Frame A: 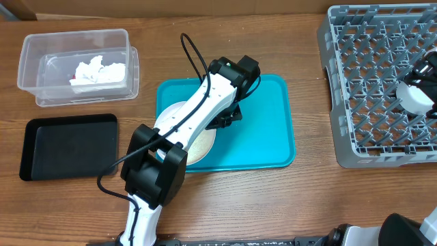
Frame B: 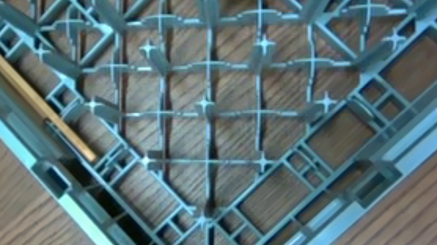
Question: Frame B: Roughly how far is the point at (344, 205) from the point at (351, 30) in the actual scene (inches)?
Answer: 6.0 inches

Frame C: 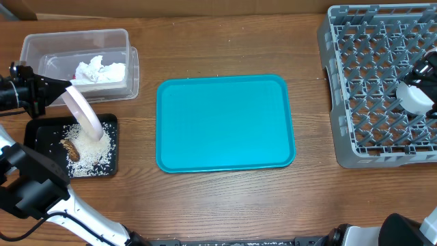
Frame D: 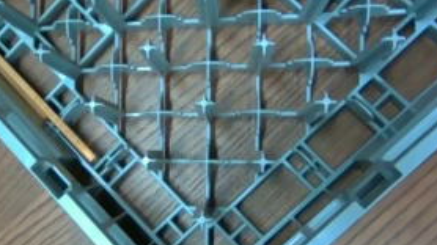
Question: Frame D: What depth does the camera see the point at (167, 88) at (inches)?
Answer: 16.6 inches

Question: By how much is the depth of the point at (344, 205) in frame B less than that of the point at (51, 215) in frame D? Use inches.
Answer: 3.8 inches

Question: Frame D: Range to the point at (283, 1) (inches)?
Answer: 16.6 inches

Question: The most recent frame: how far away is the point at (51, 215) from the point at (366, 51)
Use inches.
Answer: 11.1 inches

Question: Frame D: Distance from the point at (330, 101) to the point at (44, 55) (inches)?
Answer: 8.9 inches

